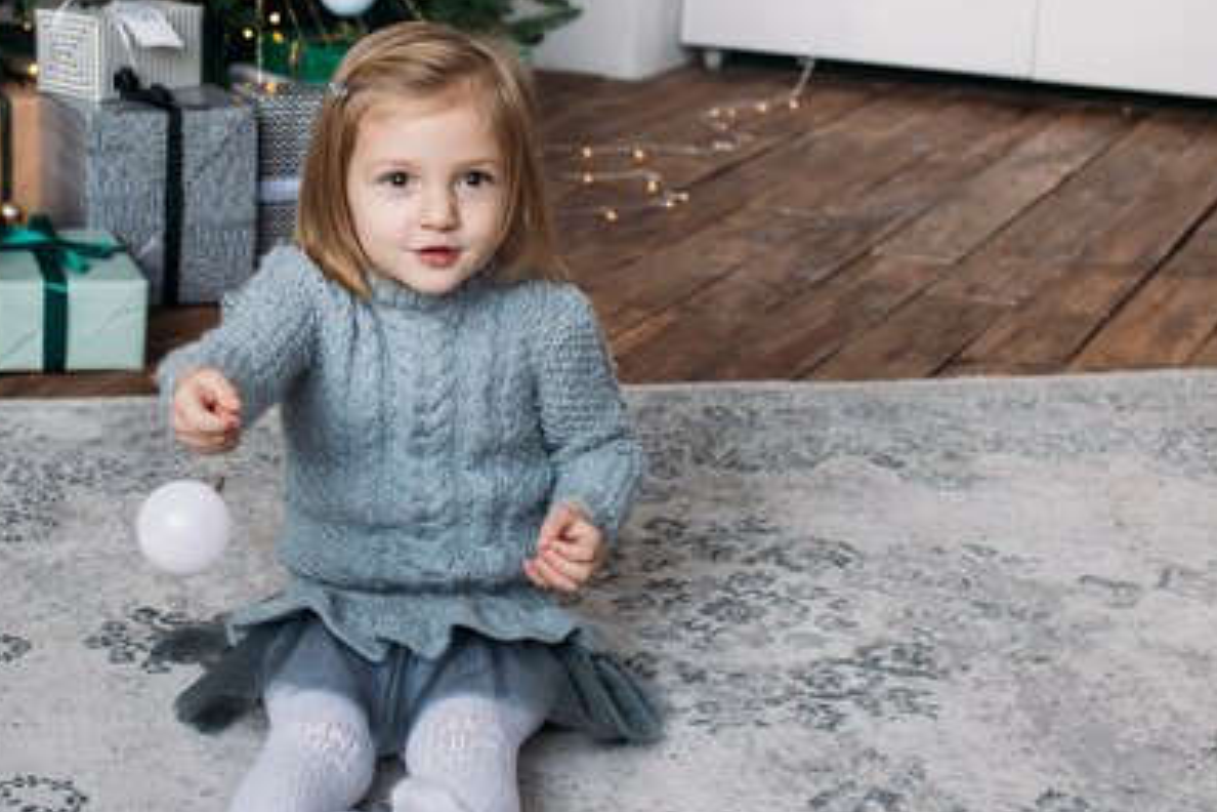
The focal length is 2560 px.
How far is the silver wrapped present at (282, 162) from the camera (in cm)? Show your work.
Edges: (286, 89), (289, 238)
Real size ≈ 18.2 cm
Size in pixels = sqrt((289 - 286)^2 + (238 - 89)^2) = 149 px
Depth = focal length * real size / size in pixels = 2560 * 18.2 / 149 = 312.7 cm
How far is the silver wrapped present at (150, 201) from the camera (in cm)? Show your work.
Edges: (41, 201), (258, 201)
Real size ≈ 25.7 cm
Size in pixels = 258 - 41 = 217 px
Depth = focal length * real size / size in pixels = 2560 * 25.7 / 217 = 303.2 cm
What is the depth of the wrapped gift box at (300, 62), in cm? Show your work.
Edges: (262, 44), (349, 50)
Real size ≈ 11.6 cm
Size in pixels = sqrt((349 - 262)^2 + (50 - 44)^2) = 87 px
Depth = focal length * real size / size in pixels = 2560 * 11.6 / 87 = 341.3 cm
